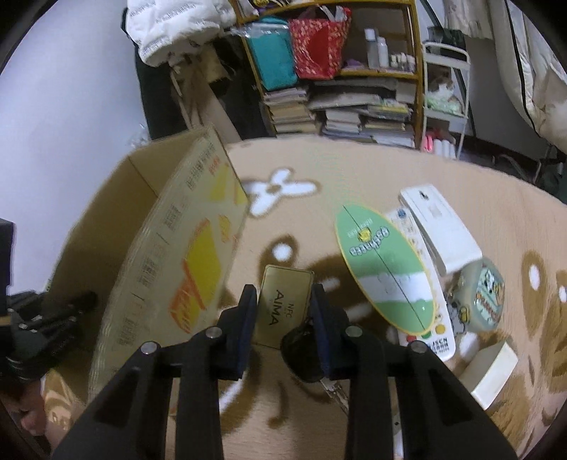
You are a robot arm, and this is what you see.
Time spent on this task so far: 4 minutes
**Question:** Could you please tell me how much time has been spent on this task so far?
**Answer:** So far, 4 minutes have been spent on this task.

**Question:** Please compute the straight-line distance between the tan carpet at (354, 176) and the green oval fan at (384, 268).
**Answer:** 142mm

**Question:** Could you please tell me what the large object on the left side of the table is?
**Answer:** It is an open cardboard box.

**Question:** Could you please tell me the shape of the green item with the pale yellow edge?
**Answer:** Oval

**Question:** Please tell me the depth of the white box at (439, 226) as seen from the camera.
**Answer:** 174mm

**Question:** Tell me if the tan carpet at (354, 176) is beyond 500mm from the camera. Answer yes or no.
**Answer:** No

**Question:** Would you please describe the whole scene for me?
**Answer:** A black gripper reaches over a table covered with a brown, tan and white floral cloth, where several small items are spread out. An open cardboard box stands on the left side. Behind the table there is a shelf holding bags and stacks of papers or books, with fabric hanging nearby.

